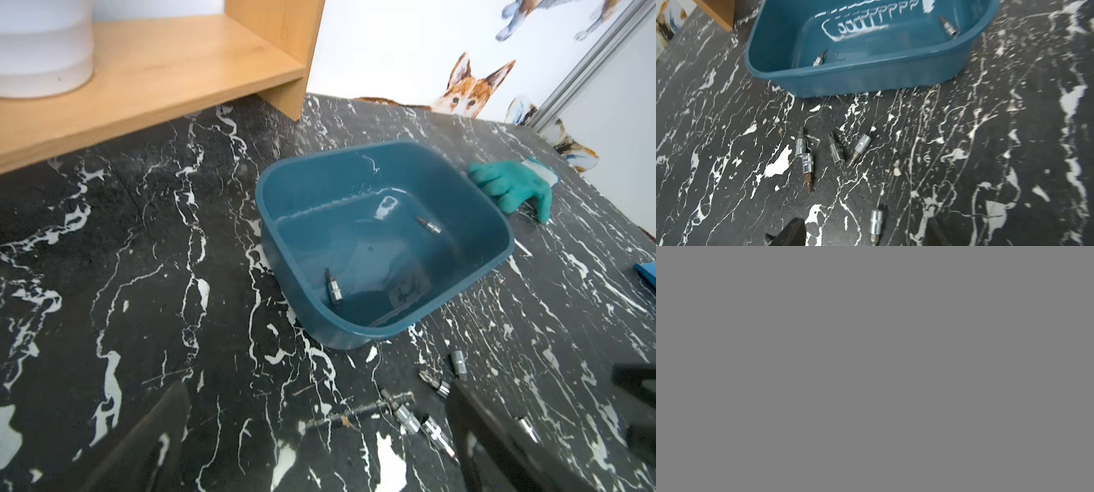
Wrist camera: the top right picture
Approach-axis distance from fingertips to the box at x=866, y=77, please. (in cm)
11.3 centimetres.

